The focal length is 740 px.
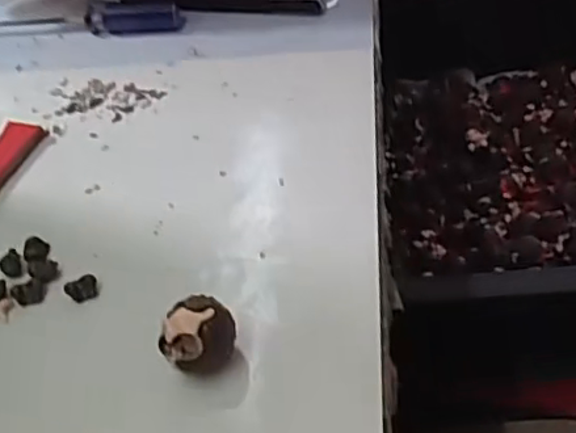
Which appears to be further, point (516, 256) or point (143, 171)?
point (516, 256)

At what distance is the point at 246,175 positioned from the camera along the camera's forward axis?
1.034 ft

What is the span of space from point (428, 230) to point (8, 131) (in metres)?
0.40

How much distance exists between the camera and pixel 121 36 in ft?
1.32

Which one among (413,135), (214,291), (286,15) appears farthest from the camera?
(413,135)

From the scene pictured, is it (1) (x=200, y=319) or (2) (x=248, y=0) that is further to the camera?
(2) (x=248, y=0)

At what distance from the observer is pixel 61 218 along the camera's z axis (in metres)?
0.31

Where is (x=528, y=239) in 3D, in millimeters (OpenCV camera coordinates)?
(190, 18, 586)

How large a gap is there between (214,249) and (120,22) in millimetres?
170

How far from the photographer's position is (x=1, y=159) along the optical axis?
0.34 metres

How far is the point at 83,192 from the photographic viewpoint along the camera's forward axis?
32.1 centimetres

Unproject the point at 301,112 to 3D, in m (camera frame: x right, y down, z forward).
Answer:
(0.006, -0.047, 0.336)

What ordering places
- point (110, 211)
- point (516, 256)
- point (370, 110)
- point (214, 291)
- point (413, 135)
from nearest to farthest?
point (214, 291)
point (110, 211)
point (370, 110)
point (516, 256)
point (413, 135)

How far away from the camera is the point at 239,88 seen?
355mm

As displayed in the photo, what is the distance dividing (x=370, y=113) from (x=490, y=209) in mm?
337

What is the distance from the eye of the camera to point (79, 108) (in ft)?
1.19

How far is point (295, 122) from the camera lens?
331 millimetres

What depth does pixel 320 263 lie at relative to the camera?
0.28 m

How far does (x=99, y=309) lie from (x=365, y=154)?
126 millimetres

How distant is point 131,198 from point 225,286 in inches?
2.50

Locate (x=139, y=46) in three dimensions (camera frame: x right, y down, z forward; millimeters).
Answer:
(-81, -92, 406)

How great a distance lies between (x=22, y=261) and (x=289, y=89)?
14.2 cm
